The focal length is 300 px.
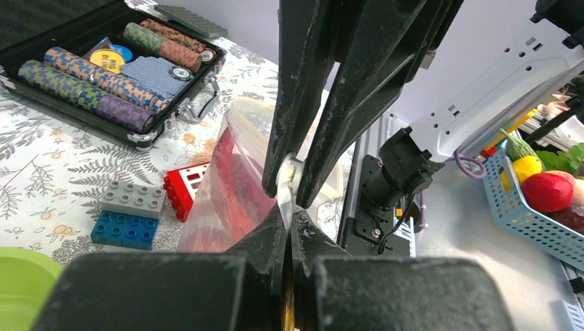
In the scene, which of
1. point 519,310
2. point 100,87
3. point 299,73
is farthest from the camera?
point 519,310

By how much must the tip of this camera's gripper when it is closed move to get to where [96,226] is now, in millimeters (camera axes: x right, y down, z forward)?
(-215, 45, 175)

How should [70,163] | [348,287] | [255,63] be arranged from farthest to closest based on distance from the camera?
[255,63] > [70,163] > [348,287]

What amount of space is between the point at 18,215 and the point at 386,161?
1.558 feet

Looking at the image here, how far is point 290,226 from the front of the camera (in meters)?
0.104

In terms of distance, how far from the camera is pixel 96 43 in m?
0.495

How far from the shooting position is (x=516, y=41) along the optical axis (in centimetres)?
34.6

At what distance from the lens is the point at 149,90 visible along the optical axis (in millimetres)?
447

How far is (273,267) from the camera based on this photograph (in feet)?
0.224

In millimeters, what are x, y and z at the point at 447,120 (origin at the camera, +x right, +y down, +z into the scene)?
(209, -65, 399)

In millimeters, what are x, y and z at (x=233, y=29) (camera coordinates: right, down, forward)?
(-148, -344, 733)

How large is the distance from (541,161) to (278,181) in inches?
32.74

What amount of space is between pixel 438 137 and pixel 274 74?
410 millimetres

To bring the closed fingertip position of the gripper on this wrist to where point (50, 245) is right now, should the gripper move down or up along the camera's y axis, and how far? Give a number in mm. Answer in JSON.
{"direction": "down", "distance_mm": 64}

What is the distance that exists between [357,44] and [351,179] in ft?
1.583

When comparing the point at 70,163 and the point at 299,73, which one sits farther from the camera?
the point at 70,163

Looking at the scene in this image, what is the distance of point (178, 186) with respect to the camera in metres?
0.381

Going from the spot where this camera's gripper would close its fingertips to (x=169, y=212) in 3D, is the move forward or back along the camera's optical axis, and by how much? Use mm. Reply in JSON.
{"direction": "forward", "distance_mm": 238}

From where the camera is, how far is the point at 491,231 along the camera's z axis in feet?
2.036

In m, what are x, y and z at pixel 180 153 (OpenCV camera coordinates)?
(-0.173, -0.023, 0.455)

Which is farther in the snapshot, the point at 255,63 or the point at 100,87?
the point at 255,63

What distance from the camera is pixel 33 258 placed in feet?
0.781

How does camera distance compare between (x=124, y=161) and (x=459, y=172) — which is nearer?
(x=124, y=161)

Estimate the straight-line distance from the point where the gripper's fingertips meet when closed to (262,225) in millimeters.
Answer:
45

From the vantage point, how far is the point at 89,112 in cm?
40.8

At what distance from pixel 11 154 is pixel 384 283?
19.11 inches

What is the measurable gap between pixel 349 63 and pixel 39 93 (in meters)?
0.464
